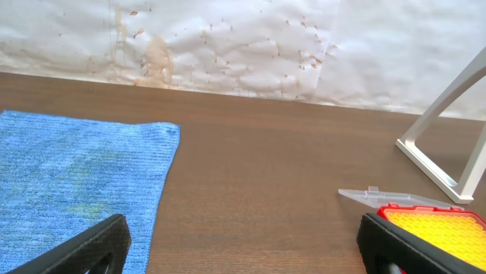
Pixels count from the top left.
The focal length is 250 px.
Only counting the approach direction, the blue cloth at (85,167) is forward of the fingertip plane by 8 inches.
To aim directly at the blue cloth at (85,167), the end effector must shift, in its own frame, down.
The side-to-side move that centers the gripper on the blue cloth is 9 inches left.
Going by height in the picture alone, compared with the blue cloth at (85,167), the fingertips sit lower.
